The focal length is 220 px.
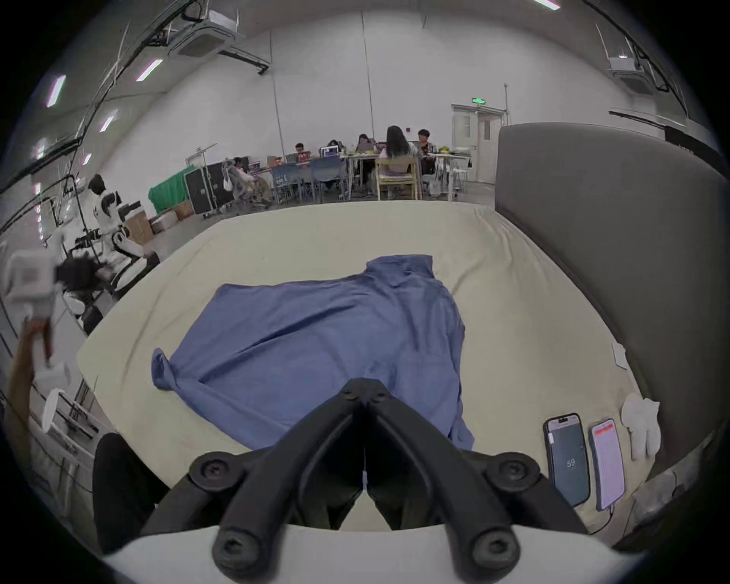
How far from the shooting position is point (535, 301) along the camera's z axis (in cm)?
44.4

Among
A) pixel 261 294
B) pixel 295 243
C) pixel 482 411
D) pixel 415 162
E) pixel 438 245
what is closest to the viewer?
pixel 482 411

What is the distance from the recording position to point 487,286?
20.21 inches

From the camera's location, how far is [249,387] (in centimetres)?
32.8

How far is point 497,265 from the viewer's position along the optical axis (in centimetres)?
59.0

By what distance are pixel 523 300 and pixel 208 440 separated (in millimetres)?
731

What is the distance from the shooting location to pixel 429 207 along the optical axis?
110.5 cm

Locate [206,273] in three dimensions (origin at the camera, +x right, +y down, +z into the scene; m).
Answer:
(-0.632, -0.076, 0.712)

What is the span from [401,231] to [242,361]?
70.6cm

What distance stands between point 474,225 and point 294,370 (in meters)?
0.910

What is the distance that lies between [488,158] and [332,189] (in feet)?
14.529

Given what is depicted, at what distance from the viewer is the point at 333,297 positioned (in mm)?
504

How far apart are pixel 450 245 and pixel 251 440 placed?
763mm

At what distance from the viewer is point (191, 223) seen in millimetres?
4554

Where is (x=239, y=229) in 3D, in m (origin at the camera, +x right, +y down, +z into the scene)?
(-0.743, -0.371, 1.116)

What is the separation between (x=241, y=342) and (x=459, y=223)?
3.085ft

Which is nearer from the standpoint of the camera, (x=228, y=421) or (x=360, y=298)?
(x=228, y=421)

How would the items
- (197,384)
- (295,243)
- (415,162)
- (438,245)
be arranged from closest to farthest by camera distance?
1. (197,384)
2. (438,245)
3. (295,243)
4. (415,162)

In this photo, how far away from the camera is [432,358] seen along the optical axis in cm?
34.1

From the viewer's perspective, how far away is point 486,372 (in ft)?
1.058

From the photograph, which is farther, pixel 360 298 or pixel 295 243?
pixel 295 243

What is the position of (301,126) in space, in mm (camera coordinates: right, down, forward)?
(-1731, -4554, 4634)

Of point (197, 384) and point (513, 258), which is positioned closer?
point (197, 384)
